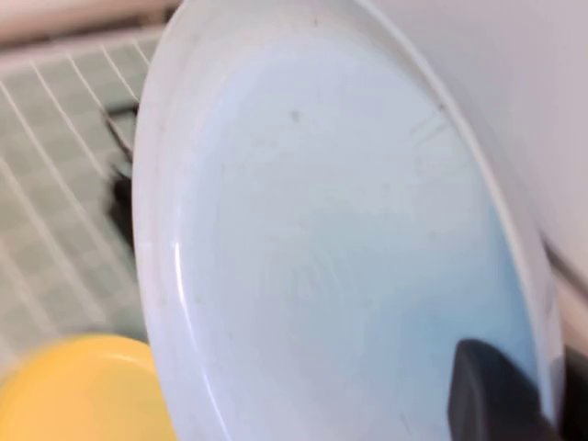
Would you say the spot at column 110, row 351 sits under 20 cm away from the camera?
no
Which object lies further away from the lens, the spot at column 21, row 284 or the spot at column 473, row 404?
spot at column 21, row 284
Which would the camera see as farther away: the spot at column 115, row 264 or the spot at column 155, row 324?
spot at column 115, row 264
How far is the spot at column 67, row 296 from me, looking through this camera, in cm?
48.6
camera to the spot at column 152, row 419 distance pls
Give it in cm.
44.4
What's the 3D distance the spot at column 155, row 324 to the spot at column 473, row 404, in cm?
18.1
